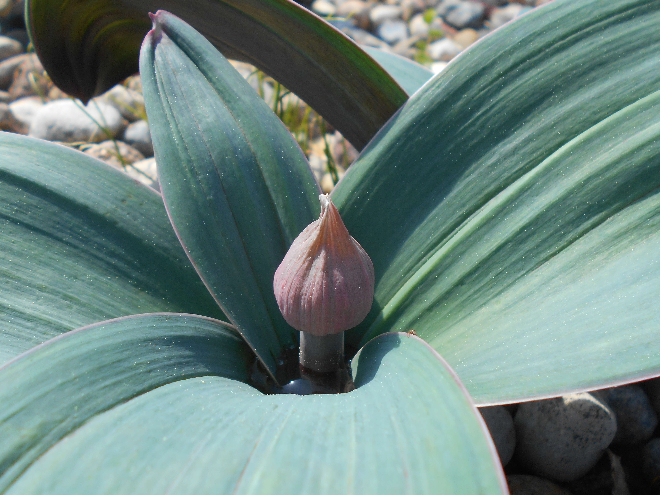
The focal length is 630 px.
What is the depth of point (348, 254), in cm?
17.9
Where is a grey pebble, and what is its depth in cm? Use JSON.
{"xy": [563, 435], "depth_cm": 26.4}
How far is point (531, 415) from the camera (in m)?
0.273
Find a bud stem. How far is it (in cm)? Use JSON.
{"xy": [321, 352], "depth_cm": 20.7}
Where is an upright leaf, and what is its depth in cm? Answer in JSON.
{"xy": [227, 177], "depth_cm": 21.5}
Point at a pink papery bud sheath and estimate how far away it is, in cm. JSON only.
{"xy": [325, 277], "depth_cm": 17.9}
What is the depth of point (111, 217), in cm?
22.0
